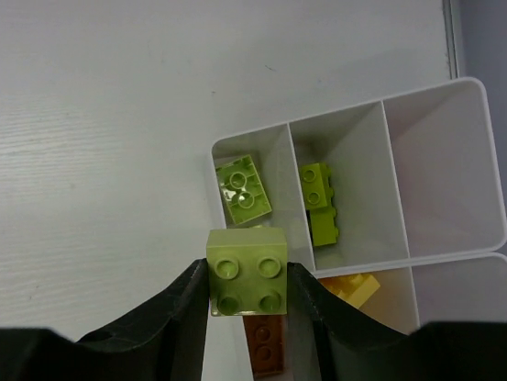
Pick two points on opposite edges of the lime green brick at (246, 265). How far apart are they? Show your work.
Actual size ≈ 3.4 cm
Edge pixels: (246, 229), (247, 314)
Size in the image = √((247 − 246)² + (314 − 229)²) = 85 px
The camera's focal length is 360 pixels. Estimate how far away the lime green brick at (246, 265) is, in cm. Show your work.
Depth = focal length × actual size ÷ size in the image = 360 × 3.4 ÷ 85 = 14.4 cm
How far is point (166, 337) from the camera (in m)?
0.08
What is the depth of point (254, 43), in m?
0.30
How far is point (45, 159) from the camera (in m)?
0.27
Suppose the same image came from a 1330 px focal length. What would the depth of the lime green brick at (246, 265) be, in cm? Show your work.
Depth = focal length × actual size ÷ size in the image = 1330 × 3.4 ÷ 85 = 53.2 cm
